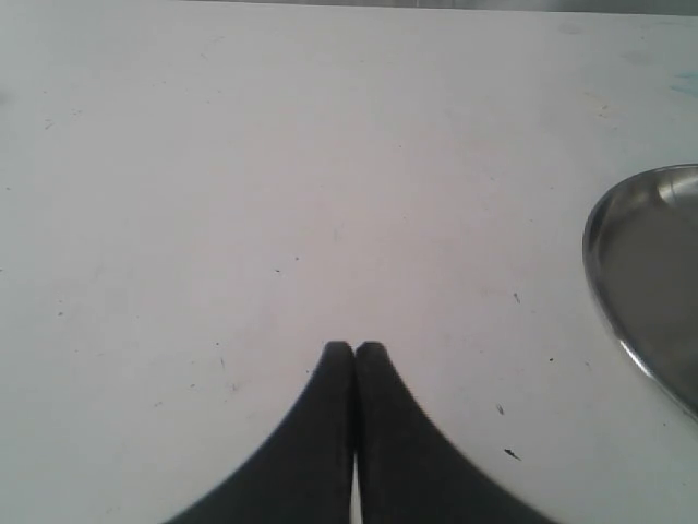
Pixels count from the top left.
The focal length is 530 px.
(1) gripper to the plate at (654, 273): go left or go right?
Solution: Right
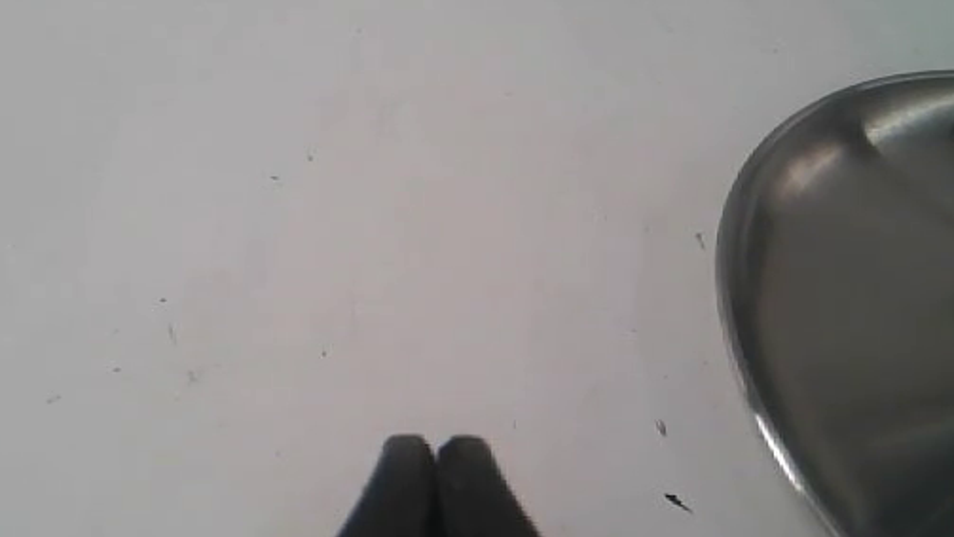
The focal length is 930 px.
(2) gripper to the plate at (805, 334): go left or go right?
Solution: Right
